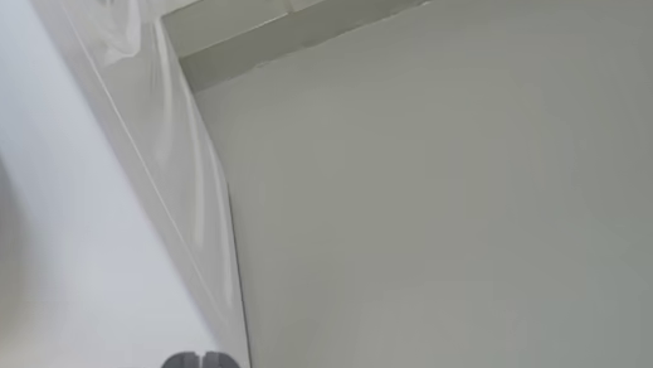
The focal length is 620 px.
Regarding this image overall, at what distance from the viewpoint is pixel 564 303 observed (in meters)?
0.659

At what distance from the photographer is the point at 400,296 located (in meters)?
0.710

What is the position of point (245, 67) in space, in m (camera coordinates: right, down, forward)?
(-0.160, -0.220, 1.251)

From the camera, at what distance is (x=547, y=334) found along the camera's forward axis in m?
0.633

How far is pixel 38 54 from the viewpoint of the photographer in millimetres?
367

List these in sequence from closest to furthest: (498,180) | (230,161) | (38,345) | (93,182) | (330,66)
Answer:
(93,182) → (38,345) → (498,180) → (230,161) → (330,66)

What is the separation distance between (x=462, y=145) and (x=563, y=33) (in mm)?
279

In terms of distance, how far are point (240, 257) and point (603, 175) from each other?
43.0 cm

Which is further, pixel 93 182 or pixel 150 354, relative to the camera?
pixel 150 354

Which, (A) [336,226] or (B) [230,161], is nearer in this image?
(A) [336,226]

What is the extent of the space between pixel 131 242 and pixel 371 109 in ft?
2.099

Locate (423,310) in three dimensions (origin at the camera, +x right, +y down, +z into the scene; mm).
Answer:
(102, 136, 689)

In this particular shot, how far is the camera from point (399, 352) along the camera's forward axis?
0.650 metres

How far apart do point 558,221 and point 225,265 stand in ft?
1.204

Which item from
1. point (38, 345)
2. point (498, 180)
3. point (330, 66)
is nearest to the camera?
point (38, 345)

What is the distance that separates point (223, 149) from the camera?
3.481 ft

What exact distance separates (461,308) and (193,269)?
0.303 meters

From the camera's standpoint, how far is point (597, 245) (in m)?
0.711

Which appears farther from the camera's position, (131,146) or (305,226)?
(305,226)

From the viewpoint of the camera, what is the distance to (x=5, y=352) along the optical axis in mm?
488

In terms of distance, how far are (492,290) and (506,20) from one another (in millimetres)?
582

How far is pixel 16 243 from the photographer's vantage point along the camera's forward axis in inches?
17.00

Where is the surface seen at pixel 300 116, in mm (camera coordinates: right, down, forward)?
(-49, -108, 1080)
